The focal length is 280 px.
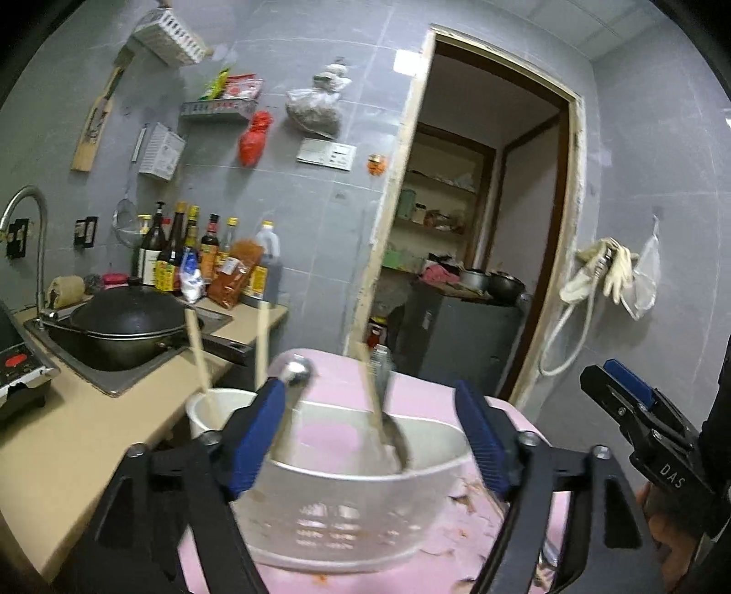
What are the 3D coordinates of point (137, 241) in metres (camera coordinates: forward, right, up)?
(0.615, -0.687, 0.199)

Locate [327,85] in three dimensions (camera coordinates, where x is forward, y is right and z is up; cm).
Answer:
(65.5, -12.1, 68.3)

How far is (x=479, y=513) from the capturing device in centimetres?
23.4

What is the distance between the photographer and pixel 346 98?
0.736 m

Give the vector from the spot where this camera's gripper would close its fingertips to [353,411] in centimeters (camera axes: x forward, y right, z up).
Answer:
(6.6, -0.9, -4.2)

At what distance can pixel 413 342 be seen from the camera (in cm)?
150.1

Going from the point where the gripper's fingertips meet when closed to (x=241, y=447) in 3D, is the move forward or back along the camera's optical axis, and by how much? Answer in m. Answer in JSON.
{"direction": "back", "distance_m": 0.060}

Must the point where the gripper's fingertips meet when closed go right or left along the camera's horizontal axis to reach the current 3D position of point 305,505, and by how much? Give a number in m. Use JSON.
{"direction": "left", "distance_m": 0.033}

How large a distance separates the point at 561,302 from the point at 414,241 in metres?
1.435

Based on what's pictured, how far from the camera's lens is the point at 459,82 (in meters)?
1.368

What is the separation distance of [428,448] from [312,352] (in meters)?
0.387

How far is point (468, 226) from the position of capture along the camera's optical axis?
2096mm

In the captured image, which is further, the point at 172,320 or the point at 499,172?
the point at 499,172

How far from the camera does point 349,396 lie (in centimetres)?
42.4

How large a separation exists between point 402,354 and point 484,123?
1903mm

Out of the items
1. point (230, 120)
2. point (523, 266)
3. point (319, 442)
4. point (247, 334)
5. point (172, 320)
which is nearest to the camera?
point (319, 442)

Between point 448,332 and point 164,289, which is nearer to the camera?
point 164,289

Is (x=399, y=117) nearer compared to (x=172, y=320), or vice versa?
(x=172, y=320)

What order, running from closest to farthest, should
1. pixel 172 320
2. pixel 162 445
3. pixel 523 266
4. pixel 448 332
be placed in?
pixel 162 445
pixel 172 320
pixel 448 332
pixel 523 266

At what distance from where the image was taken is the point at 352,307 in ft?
2.920

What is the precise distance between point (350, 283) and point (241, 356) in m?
0.552

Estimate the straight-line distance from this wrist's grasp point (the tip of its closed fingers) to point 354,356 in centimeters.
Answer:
80.9

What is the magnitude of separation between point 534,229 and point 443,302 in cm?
72.5

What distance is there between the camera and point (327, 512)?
125mm

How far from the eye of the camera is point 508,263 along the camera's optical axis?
5.224ft

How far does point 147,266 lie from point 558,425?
1498 millimetres

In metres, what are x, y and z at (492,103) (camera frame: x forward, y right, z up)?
(1.457, 0.898, 1.457)
